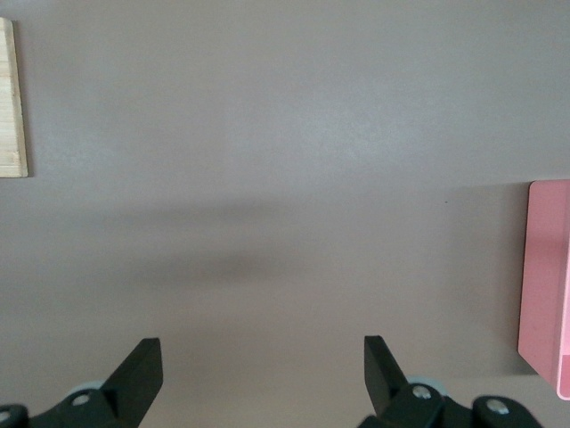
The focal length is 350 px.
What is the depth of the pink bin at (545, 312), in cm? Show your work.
Real span ≈ 29.7 cm
Edge pixels: (544, 181), (544, 377)
Apparent span = 377 - 181 = 196 px
Distance = focal length * real span / apparent span = 350 * 29.7 / 196 = 53.0 cm
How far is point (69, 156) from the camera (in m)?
0.551
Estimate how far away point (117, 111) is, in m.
0.541
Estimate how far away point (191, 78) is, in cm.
53.3
